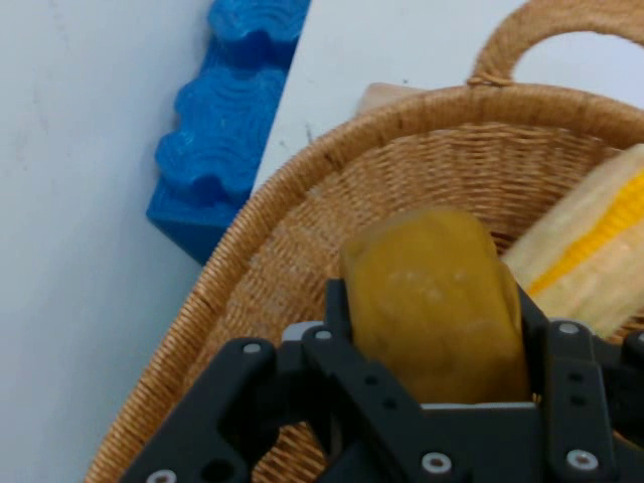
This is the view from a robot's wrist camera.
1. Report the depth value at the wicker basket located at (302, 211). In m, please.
around 0.32 m
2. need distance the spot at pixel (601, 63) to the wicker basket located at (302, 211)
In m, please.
around 0.21 m
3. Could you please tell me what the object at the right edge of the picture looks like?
It looks like an ear of corn, with yellow kernels showing between pale husks.
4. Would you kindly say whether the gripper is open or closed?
The gripper appears to be closed around an object, with its fingers on either side of it.
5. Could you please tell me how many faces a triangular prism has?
A triangular prism has five faces: two triangles and three quadrilaterals.
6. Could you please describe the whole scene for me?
A black gripper appears to be holding a rounded, brownish-yellow object over a woven wicker basket with a looped handle. Something resembling an ear of corn lies in the basket on the right. A bright blue object with a bumpy, scalloped shape sits on the pale surface at the upper left.
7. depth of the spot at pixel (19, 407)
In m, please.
around 0.46 m
